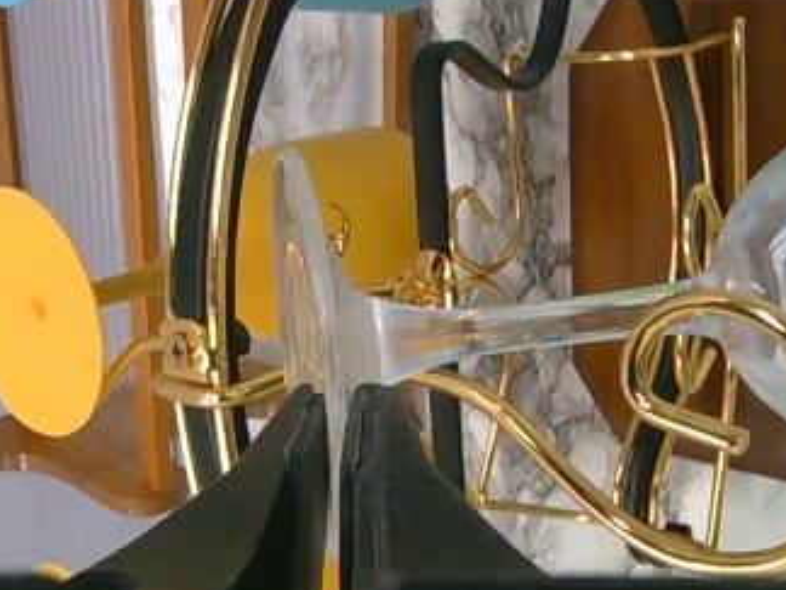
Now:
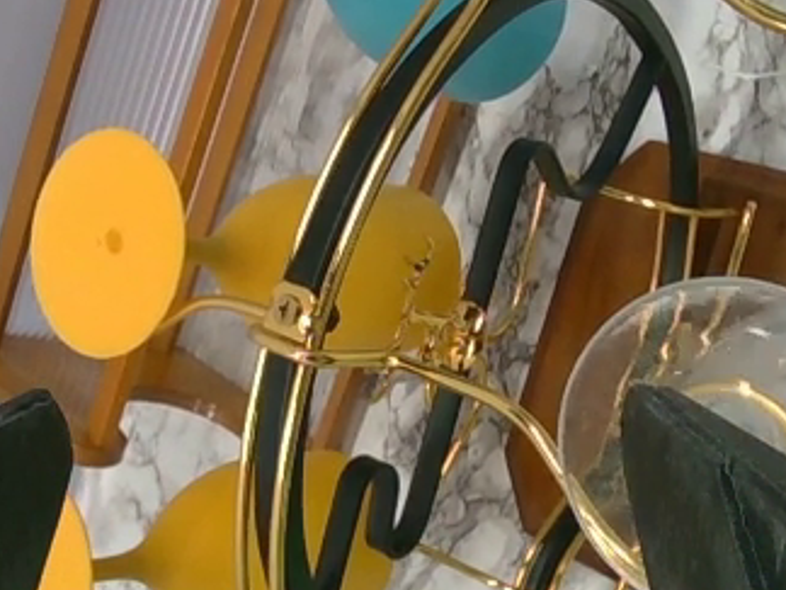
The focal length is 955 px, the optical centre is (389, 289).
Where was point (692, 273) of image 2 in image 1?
[706, 117]
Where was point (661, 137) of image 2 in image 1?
out of view
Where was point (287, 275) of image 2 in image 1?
[172, 309]
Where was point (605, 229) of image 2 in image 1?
[600, 96]
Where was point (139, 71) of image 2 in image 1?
[68, 100]
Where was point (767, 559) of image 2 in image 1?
on the gripper
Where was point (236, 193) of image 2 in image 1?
hidden
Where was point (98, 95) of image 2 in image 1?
[41, 139]
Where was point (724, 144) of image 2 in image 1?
out of view
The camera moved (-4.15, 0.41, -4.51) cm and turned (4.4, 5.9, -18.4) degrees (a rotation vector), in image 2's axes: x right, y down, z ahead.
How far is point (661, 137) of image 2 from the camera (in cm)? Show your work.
Match in image 1: out of view, so can't triangulate
Depth by eye ~ 48.8 cm
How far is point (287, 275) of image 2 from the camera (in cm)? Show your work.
Match in image 1: (172, 309)
Lens distortion: small
With the camera's turn undone = (172, 309) rotated by (-4.4, -5.9, 18.4) degrees = (60, 295)
Shift in x = 60 - 287 = -227 px
Pixels from centre = 60 - 389 = -329 px
Depth = (focal length * move right - pixels from centre * move ahead) / shift = (955 * (-4.15) - (-329) * (-4.51)) / (-227) = (-3963.25 - 1483.79) / (-227) = -5447.04 / (-227) = 24.0 cm
